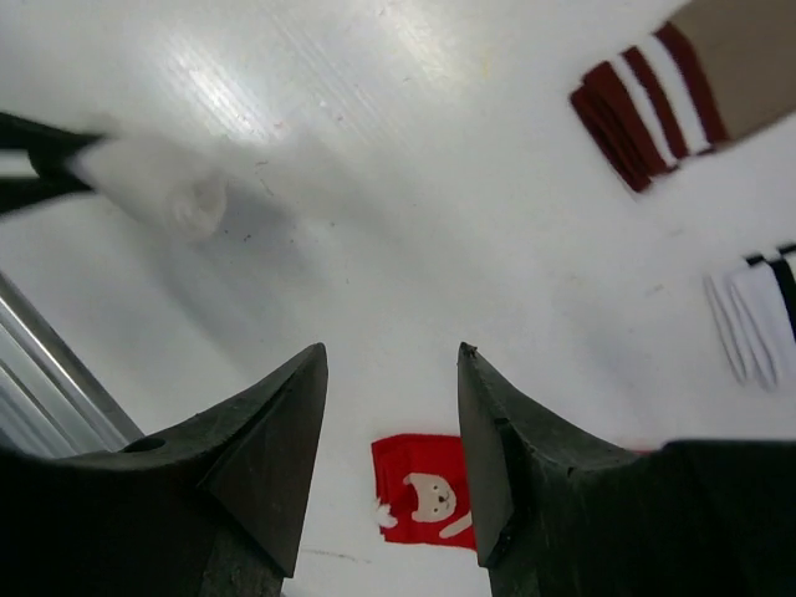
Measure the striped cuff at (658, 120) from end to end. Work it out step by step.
Physical span ≈ 7.0 cm
Opposite edges: (619, 55), (682, 159)
Span in the image = √((682 - 619)² + (159 - 55)²) = 122 px
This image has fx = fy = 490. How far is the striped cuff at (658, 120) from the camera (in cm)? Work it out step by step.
Depth = focal length · physical span / span in the image = 490 · 7.0 / 122 = 28.1 cm
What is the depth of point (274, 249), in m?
0.339
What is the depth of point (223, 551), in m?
0.070
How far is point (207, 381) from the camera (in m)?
0.371
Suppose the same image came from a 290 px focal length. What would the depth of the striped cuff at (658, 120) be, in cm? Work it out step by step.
Depth = focal length · physical span / span in the image = 290 · 7.0 / 122 = 16.6 cm
